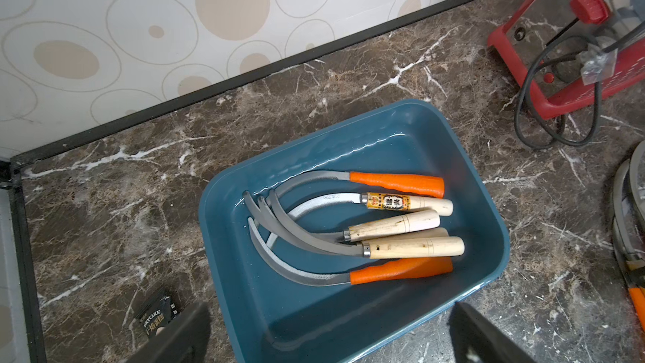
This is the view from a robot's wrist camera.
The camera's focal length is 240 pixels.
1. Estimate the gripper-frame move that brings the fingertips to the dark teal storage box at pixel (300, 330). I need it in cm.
That's 3.9 centimeters to the left, 22.9 centimeters down and 14.0 centimeters forward.
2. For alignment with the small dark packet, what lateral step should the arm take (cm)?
Should be 22.0 centimeters to the left.
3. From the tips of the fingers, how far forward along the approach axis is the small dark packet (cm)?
14.1 centimeters more.
